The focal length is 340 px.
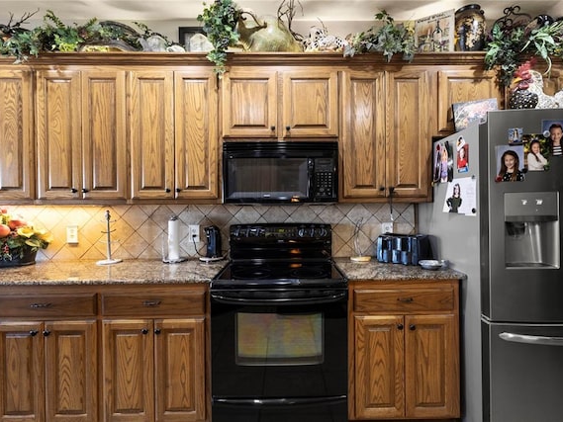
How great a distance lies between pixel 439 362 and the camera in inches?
75.8

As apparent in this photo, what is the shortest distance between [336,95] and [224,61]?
76cm

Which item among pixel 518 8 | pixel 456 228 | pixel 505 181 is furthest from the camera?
pixel 518 8

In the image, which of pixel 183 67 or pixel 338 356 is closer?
pixel 338 356

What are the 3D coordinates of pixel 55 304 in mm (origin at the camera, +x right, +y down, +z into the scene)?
(-1247, 520, 1940)

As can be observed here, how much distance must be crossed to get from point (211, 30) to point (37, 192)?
1.54 m

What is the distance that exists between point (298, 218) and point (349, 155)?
627mm

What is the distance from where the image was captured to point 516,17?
8.09 feet

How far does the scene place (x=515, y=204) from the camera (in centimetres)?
164

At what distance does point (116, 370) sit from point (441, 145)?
2.31m

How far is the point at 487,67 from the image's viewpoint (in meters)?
2.22

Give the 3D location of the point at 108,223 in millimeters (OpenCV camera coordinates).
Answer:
(-1227, 91, 2477)

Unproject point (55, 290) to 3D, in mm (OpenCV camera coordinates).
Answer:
(-1252, 440, 1948)

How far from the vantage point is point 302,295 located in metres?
1.88

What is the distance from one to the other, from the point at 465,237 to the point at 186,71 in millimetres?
1993

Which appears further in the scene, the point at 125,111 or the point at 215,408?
the point at 125,111

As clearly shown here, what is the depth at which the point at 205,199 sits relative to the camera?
7.55 ft

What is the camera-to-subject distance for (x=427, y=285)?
6.37 ft

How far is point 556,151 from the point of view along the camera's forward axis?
161 cm

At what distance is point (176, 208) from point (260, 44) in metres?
1.30

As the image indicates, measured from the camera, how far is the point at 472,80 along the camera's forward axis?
224cm

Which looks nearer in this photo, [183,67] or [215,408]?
[215,408]

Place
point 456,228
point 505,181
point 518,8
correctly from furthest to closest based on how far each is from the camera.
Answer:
point 518,8
point 456,228
point 505,181
